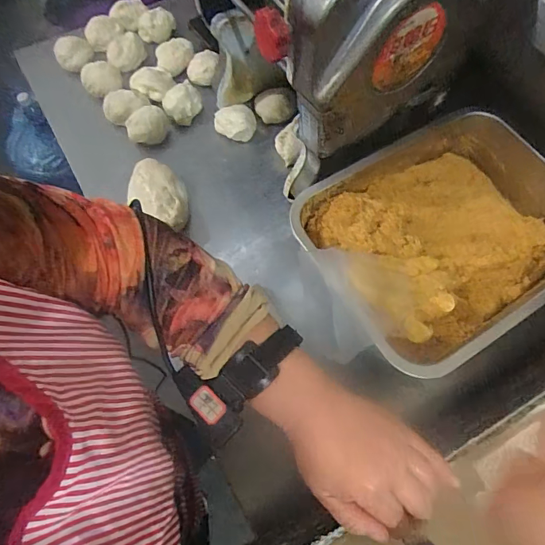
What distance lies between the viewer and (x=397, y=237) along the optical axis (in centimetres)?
51.6

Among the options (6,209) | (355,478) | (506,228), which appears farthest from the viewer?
(506,228)

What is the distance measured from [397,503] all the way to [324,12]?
0.410m

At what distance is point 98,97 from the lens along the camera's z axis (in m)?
0.732

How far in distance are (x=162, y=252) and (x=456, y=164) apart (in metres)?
0.486

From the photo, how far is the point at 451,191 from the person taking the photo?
1.944 ft

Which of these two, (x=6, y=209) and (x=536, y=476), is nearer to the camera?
(x=6, y=209)

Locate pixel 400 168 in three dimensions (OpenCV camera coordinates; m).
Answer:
(0.181, -0.148, 0.579)

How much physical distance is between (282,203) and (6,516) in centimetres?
53.6

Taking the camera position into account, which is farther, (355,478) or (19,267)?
(355,478)

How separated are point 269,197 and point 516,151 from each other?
0.363 m

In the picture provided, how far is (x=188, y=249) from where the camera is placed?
34.3 centimetres

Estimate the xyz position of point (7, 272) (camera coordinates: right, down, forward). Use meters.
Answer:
(-0.162, 0.000, 0.249)

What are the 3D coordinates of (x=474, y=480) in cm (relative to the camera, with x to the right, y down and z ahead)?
(17.3, 17.8, 34.9)

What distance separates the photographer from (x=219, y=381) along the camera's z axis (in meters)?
0.335

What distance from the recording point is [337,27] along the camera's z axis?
0.376m

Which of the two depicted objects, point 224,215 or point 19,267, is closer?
point 19,267

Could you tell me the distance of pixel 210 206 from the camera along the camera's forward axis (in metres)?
0.710

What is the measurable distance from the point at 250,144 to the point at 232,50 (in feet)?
0.485

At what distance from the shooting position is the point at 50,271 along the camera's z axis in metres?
0.269

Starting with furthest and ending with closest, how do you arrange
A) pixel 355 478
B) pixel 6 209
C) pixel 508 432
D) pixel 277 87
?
1. pixel 277 87
2. pixel 508 432
3. pixel 355 478
4. pixel 6 209

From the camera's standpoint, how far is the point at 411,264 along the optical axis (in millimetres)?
506

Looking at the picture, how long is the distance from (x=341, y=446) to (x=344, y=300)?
15.8 cm
